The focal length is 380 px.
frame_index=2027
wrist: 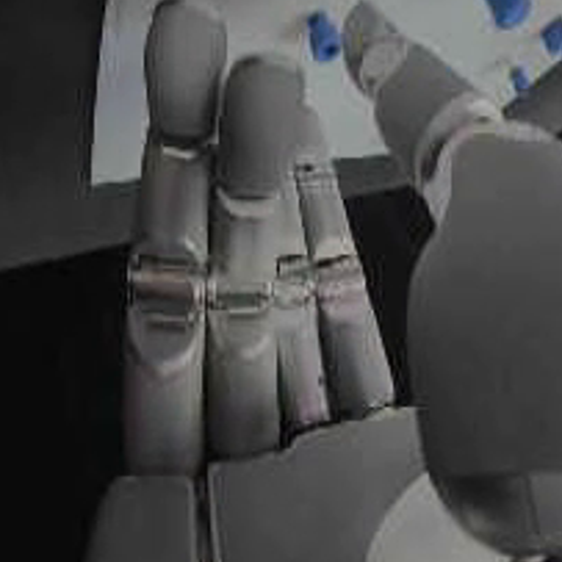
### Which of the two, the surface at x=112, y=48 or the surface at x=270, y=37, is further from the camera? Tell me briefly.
Farther: the surface at x=270, y=37

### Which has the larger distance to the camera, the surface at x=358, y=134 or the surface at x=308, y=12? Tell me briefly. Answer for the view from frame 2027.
The surface at x=358, y=134, I'd say.

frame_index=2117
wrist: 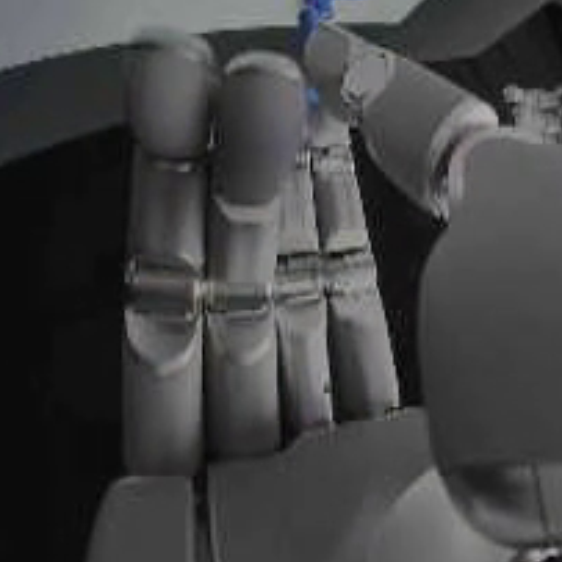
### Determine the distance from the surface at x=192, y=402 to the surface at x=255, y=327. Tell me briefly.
I'd say 21 millimetres.

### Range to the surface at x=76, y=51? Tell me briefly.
The surface at x=76, y=51 sits about 201 millimetres away.

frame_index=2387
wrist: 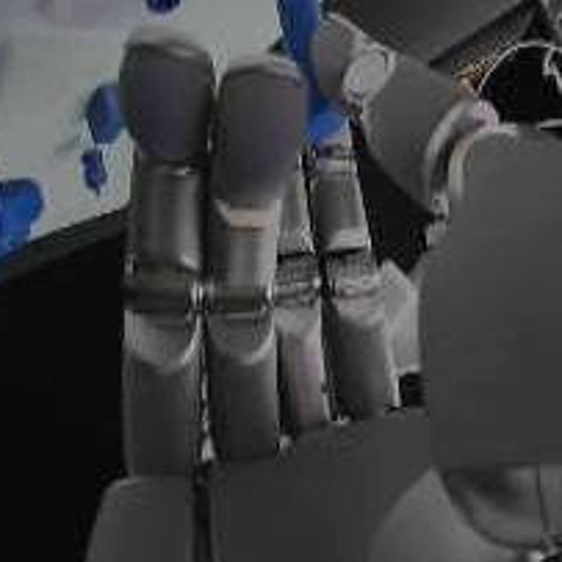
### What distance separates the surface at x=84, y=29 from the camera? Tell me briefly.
I'd say 134 millimetres.

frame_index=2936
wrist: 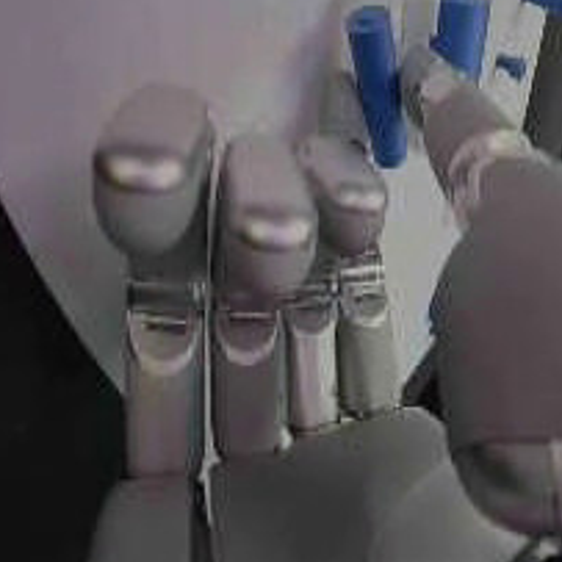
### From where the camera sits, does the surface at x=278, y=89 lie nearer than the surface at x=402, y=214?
Yes

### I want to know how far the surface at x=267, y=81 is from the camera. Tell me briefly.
115 millimetres, roughly.

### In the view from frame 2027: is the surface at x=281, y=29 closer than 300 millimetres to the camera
Yes

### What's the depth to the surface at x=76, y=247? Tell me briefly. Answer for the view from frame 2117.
That's 304 millimetres.

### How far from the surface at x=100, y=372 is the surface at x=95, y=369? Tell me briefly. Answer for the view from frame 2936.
They're about 3 millimetres apart.

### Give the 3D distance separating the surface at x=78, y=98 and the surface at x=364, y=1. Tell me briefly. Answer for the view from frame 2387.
Best guess: 207 millimetres.

